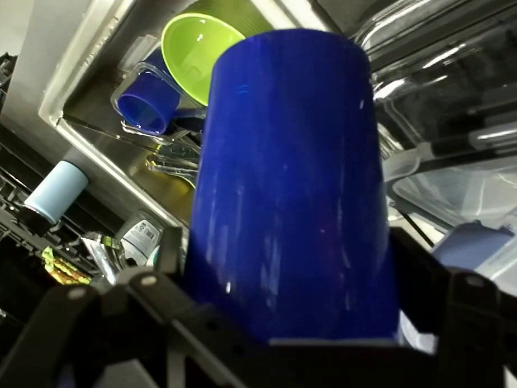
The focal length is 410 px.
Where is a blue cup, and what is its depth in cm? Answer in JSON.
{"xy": [289, 266], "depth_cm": 11.7}
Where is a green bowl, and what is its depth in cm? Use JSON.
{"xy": [210, 34], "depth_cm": 48.8}
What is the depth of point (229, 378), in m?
0.079
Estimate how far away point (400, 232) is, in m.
0.154
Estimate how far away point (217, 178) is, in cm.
13.8
